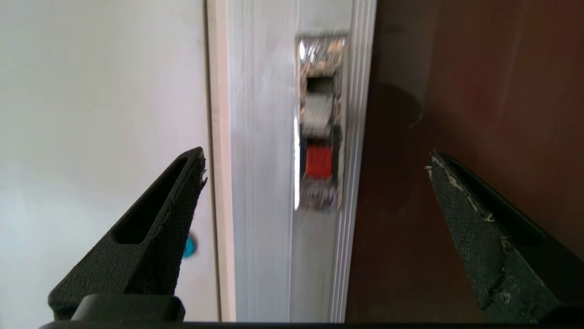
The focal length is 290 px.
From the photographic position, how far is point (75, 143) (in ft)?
1.448

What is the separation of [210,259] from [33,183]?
320mm

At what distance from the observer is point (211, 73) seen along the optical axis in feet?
1.207

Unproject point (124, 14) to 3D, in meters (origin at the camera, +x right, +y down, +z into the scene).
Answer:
(-0.212, -0.187, 0.369)

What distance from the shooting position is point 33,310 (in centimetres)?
55.8

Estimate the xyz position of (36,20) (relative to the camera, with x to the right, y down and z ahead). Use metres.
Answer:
(-0.347, -0.193, 0.397)

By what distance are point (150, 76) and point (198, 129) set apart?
9.2 centimetres

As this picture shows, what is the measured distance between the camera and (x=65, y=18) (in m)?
0.387

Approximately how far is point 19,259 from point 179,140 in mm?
418

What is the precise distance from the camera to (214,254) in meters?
0.444

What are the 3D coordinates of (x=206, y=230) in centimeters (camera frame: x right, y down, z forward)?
(-12.9, 9.8, 43.6)

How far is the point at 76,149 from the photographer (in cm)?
44.4

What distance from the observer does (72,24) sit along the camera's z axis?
0.388 meters

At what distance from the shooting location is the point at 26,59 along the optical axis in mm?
417

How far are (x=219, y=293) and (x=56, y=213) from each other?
301 millimetres

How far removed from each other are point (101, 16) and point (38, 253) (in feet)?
1.403

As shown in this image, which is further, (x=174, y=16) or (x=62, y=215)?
(x=62, y=215)

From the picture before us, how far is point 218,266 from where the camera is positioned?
0.450 m

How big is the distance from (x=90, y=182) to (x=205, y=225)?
0.646ft
